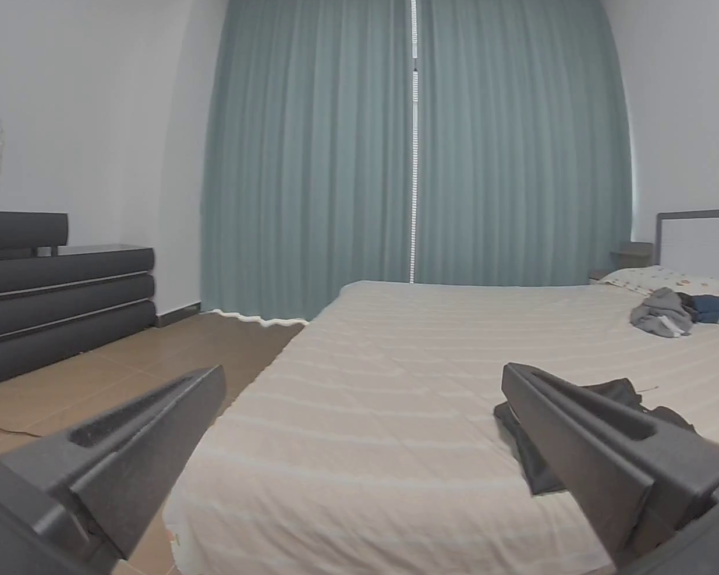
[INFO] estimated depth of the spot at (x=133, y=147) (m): 1.71
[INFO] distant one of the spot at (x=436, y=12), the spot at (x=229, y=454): spot at (x=436, y=12)
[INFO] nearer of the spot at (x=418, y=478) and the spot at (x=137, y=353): spot at (x=418, y=478)
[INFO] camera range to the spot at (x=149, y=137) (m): 1.68
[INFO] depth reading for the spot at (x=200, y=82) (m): 1.85
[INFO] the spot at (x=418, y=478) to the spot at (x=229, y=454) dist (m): 0.25
